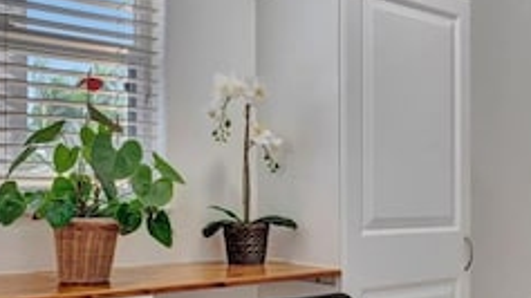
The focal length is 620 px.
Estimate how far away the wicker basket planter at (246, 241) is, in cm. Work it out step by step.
Endpoints: (223, 241), (268, 241)
Actual size ≈ 14.2 cm
Size in the image = 268 − 223 = 45 px
Depth = focal length × actual size ÷ size in the image = 620 × 14.2 ÷ 45 = 195.6 cm
